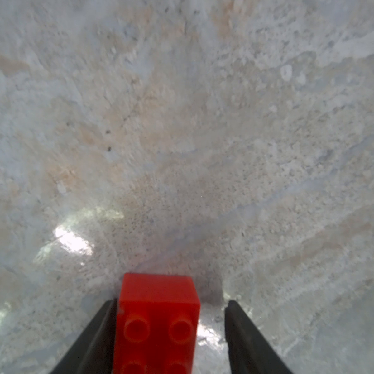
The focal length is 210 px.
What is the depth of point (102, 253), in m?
0.093
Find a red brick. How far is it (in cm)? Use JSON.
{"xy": [156, 319], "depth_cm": 7.5}
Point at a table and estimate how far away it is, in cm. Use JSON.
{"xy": [200, 129], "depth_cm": 9.1}
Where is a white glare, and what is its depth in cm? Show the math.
Position in the image: (71, 240)
Endpoints: (54, 231), (91, 254)
Size in the image = sqrt((91 - 54)^2 + (254 - 231)^2) = 44 px
Actual size ≈ 1.8 cm
Distance from the camera = focal length * actual size / size in the image = 210 * 1.8 / 44 = 8.6 cm
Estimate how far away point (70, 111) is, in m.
0.084
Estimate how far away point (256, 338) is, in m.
0.069
